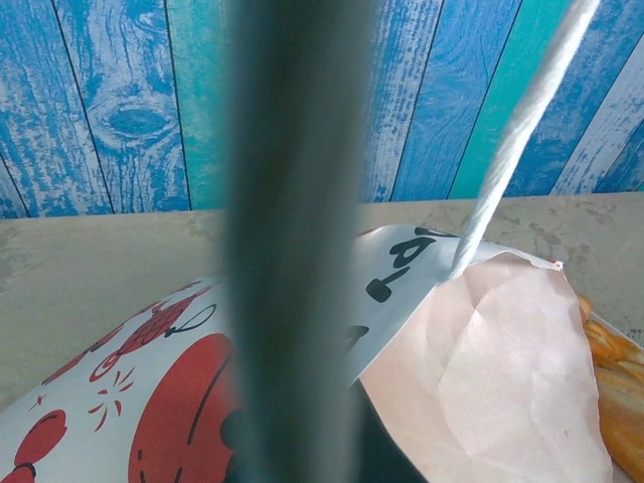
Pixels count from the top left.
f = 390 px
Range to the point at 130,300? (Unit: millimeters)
394 mm
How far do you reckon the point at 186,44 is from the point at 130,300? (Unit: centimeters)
26.5 cm
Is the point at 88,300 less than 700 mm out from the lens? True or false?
True
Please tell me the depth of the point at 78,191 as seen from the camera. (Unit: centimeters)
47.2 cm
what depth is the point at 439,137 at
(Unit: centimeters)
53.4 cm
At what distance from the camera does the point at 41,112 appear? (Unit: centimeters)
40.6 cm
